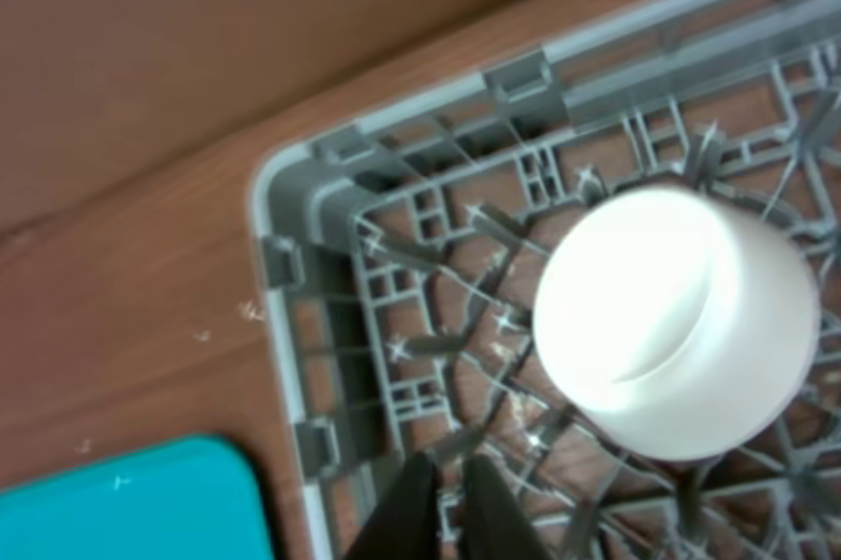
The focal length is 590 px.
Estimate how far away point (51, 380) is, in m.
0.48
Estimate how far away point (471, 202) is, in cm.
37.3
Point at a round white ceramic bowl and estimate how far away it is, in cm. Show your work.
Position in the image: (676, 308)
Endpoints: (576, 224), (778, 412)
Span in pixels = √((778 - 576)² + (412 - 224)²) = 276 px
True span ≈ 11.0 cm
Distance = focal length · true span / span in pixels = 590 · 11.0 / 276 = 23.5 cm
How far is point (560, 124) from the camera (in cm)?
33.7
